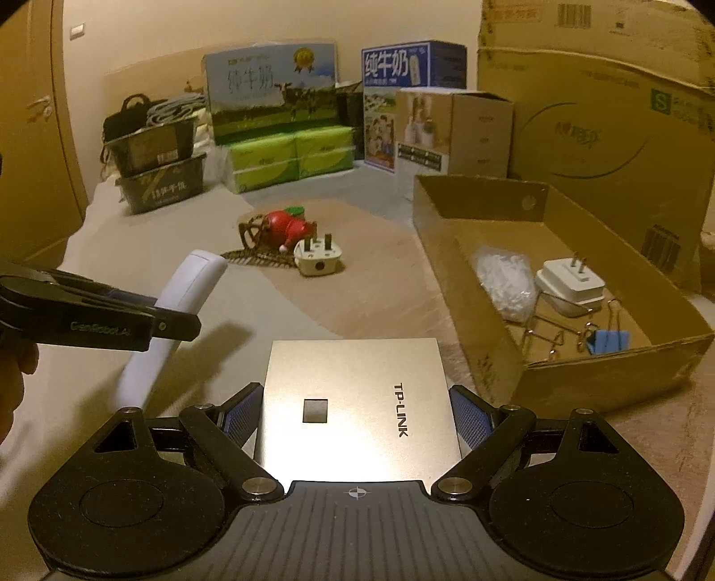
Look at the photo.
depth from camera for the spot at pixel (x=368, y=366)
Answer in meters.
Around 0.143 m.
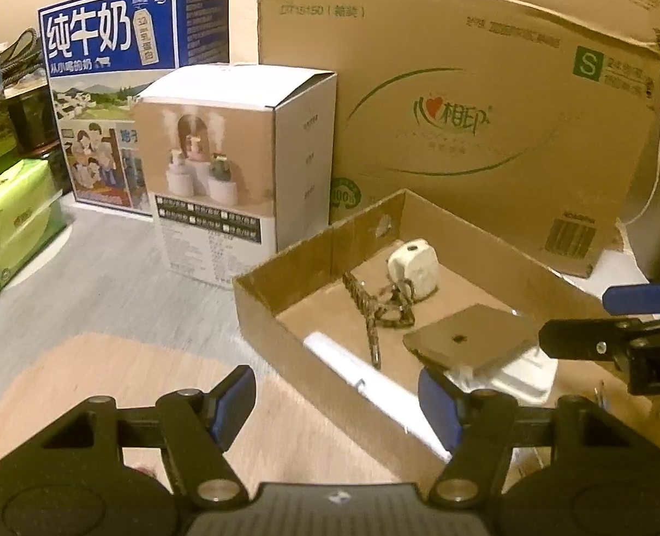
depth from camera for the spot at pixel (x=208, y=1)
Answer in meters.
Around 0.326 m.
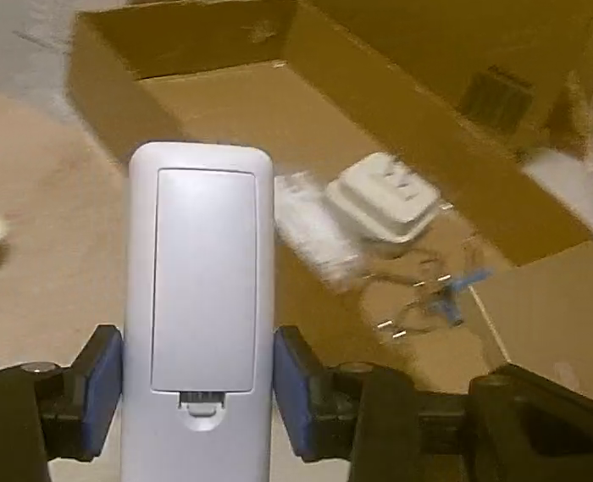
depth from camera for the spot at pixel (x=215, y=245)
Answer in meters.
Around 0.147 m.
